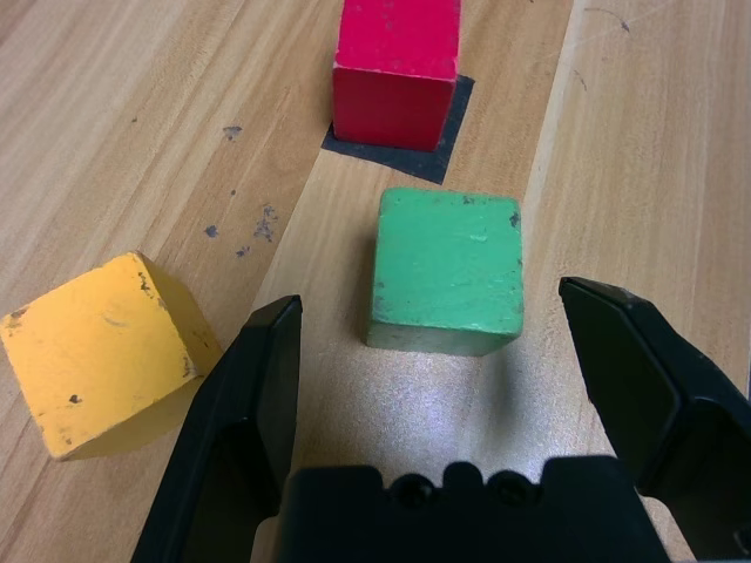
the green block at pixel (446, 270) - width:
4.1 centimeters
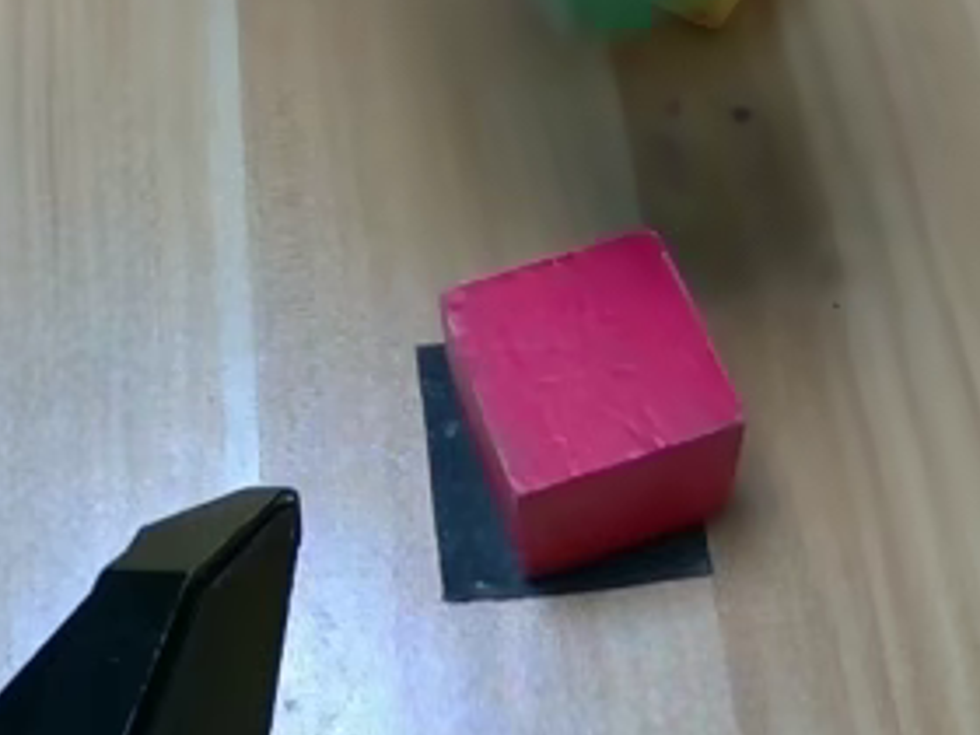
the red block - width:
4.2 centimeters
